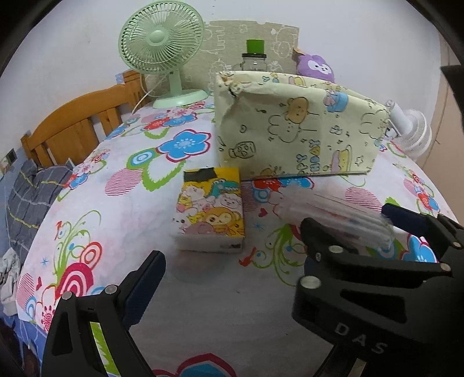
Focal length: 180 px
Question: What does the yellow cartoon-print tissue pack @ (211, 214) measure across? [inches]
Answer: Around 1.9 in across.

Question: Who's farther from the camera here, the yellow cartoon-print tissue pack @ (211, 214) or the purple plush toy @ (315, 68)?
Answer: Farther: the purple plush toy

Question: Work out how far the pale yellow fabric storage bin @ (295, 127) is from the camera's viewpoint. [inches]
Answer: Somewhere near 5.5 in.

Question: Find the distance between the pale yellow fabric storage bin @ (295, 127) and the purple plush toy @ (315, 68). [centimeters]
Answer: It's about 51.4 cm.

